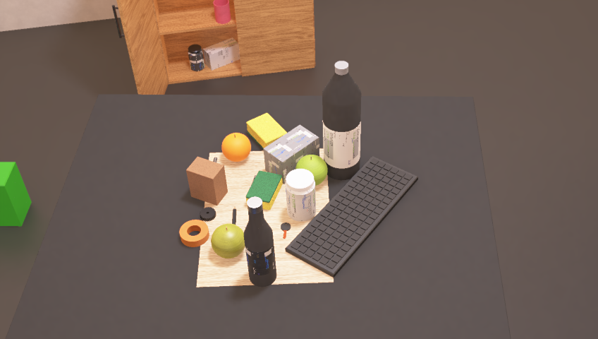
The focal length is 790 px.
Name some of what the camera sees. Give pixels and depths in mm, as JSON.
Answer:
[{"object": "sponge", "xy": [265, 188], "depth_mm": 1845}, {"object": "bottle", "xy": [341, 123], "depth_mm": 1773}]

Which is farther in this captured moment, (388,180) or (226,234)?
(388,180)

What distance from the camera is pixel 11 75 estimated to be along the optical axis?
3819 mm

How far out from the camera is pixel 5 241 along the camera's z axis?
3.049 m

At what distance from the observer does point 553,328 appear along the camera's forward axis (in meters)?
2.670

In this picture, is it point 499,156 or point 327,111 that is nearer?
point 327,111

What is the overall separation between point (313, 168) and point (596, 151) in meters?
1.880

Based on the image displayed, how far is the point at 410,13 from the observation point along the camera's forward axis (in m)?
4.069

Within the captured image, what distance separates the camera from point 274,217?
1.819 meters

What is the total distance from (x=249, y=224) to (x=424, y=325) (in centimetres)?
41.1

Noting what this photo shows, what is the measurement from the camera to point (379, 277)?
1.684 metres

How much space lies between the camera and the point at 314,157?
1.858m

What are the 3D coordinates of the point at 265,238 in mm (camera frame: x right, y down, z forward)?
(-67, 138, 1582)

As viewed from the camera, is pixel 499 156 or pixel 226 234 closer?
pixel 226 234

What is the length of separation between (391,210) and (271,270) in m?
0.335

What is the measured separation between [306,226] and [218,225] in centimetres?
20.3

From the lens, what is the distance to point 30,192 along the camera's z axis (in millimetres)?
3238

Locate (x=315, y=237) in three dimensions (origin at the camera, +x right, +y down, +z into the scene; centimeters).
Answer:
(3.7, 15.1, 174.9)
